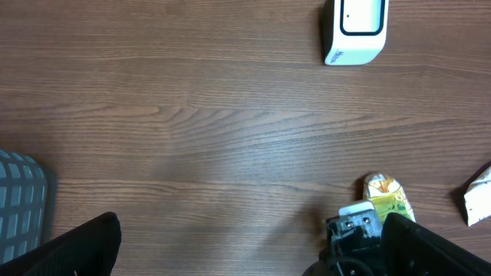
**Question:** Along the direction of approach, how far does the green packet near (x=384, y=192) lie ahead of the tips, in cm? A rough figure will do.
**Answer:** 24cm

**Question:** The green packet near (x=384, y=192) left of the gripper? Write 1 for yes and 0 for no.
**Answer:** 0

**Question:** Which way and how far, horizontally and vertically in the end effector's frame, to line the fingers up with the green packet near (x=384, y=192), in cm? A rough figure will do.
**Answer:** right: 22cm, down: 17cm

